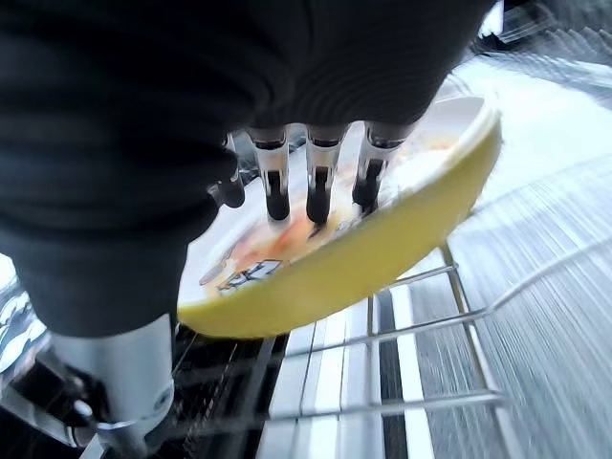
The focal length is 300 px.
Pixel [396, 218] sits 136 mm from the camera.
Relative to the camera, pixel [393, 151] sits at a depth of 146 mm.
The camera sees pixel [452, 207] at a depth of 152 mm.
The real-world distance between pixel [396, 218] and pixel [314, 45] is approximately 88 mm.
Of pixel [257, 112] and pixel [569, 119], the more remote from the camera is pixel [569, 119].
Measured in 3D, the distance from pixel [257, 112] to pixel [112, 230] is 43 mm.
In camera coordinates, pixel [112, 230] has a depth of 51 mm.
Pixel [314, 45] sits 66 mm from the camera.
